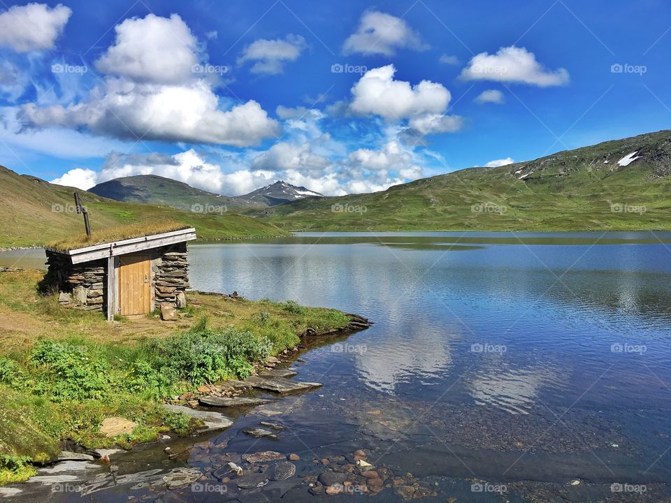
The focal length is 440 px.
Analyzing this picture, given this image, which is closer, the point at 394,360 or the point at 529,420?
the point at 529,420

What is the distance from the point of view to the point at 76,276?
82.4 ft

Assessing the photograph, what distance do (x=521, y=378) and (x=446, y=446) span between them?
842 centimetres

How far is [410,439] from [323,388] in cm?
597

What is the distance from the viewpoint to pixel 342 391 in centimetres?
1934

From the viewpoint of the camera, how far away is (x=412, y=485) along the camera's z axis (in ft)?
39.1

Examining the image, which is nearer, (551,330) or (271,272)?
(551,330)

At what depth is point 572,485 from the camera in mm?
12078

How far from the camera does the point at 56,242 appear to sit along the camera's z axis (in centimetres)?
2844

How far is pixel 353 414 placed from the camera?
54.9 ft

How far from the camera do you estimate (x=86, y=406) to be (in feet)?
46.8

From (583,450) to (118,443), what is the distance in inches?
568

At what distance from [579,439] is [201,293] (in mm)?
30549

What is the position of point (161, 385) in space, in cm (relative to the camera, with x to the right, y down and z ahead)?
(-686, 528, 1742)

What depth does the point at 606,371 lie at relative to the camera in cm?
2184

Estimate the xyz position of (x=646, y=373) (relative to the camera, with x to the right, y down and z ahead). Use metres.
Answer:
(15.19, 5.95, 21.53)

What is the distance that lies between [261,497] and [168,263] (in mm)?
19528

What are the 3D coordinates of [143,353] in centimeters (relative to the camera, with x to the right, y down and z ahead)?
(-834, 445, 1919)

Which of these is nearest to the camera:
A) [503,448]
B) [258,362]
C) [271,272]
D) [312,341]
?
[503,448]

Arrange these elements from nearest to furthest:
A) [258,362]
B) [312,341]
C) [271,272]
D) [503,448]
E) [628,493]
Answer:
[628,493]
[503,448]
[258,362]
[312,341]
[271,272]

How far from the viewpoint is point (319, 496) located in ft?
36.9

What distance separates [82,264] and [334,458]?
19.5 metres

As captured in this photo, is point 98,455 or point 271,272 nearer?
point 98,455
